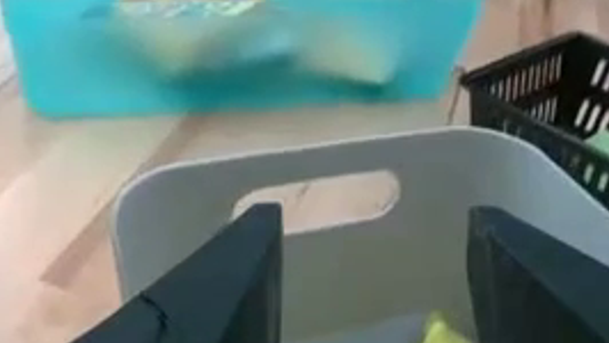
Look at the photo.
By my estimate, the surface at (133, 318) is 7 cm from the camera.
In this image, the depth of the surface at (127, 88) is roughly 42 cm.
The picture puts the surface at (266, 170) at a depth of 25 cm.
Along the camera's viewing axis, the surface at (344, 300) is 30 cm out.
Checking the surface at (481, 236) against the surface at (562, 53), the farther from the camera turns out to be the surface at (562, 53).
Seen from the camera, the surface at (417, 300) lies at a depth of 31 cm.
The straight-line distance between the surface at (562, 53) and the surface at (481, 236) is 38 cm.
